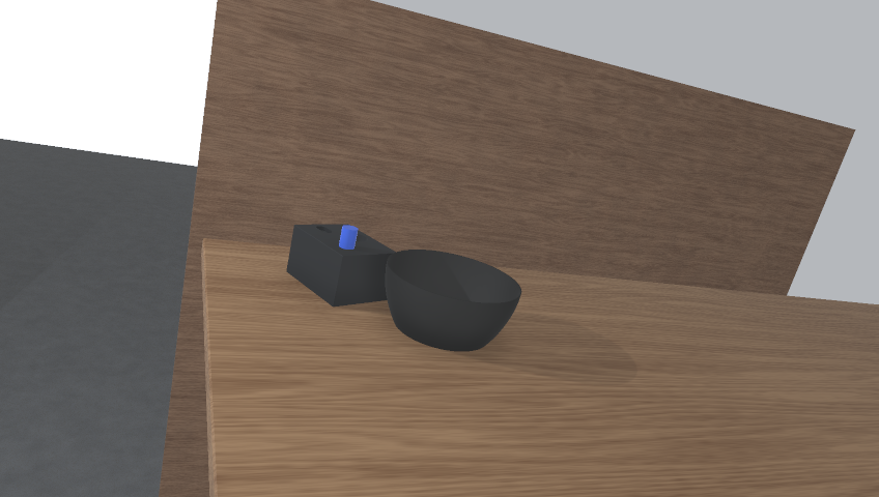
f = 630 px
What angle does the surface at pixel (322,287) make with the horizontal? 90°
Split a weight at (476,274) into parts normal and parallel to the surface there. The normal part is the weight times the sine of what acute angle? 9°
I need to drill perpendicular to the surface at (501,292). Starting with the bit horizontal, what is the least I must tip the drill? 12°
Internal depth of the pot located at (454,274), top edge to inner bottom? 82 mm
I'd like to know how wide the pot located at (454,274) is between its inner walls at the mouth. 191 mm
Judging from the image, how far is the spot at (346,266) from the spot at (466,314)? 193 mm
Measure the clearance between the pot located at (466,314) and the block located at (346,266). 8 mm
